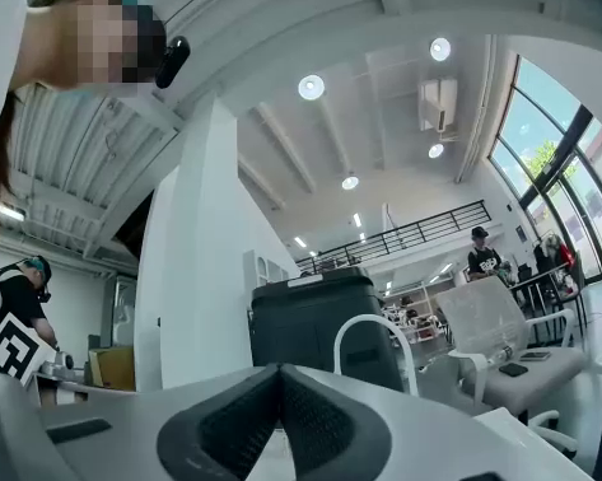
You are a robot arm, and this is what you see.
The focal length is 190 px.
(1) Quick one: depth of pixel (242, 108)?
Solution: Approximately 127.5 centimetres.
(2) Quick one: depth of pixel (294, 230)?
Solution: Approximately 664.5 centimetres.
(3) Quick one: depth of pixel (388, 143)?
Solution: Approximately 521.2 centimetres.
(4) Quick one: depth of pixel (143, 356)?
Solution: Approximately 88.3 centimetres.
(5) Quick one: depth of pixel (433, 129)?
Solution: Approximately 472.0 centimetres.
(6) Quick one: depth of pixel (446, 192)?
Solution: Approximately 539.7 centimetres.
